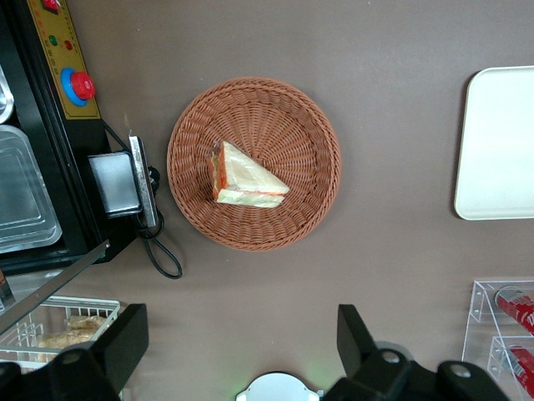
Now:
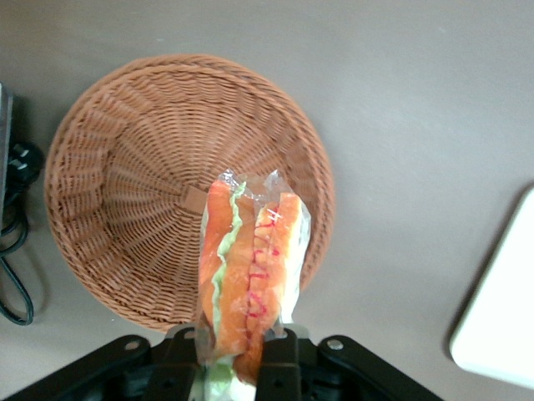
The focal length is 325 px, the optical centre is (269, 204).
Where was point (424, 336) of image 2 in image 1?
[434, 207]
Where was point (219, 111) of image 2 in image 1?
[250, 107]
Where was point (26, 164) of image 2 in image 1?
[153, 179]
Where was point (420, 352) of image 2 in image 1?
[436, 220]
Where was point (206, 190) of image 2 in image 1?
[258, 157]
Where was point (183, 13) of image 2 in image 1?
[209, 58]
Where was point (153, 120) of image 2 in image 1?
[213, 127]
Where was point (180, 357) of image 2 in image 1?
on the gripper
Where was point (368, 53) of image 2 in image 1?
[327, 36]
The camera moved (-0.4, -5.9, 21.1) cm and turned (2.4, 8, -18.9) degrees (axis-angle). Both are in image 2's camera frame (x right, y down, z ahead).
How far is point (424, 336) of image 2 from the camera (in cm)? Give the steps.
Same point in image 1: (434, 207)
Lens distortion: small
Corrected for the turn = (434, 207) rotated by (-2.4, -8, 18.9) degrees = (370, 263)
Parallax in y = 263 - 336 = -73 px
Pixels from centre = 263 - 204 = 59 px
Depth = (focal length * move down - pixels from centre * move ahead) / parallax = (325 * (-5.9) - 59 * 21.1) / (-73) = (-1917.5 - 1244.9) / (-73) = -3162.4 / (-73) = 43.3 cm
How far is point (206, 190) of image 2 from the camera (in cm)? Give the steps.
Same point in image 1: (258, 157)
Lens distortion: small
Corrected for the turn = (258, 157) rotated by (-2.4, -8, 18.9) degrees = (227, 162)
Parallax in y = 162 - 190 = -28 px
Pixels from centre = 162 - 204 = -42 px
Depth = (focal length * move down - pixels from centre * move ahead) / parallax = (325 * (-5.9) - (-42) * 21.1) / (-28) = (-1917.5 - (-886.2)) / (-28) = -1031.3 / (-28) = 36.8 cm
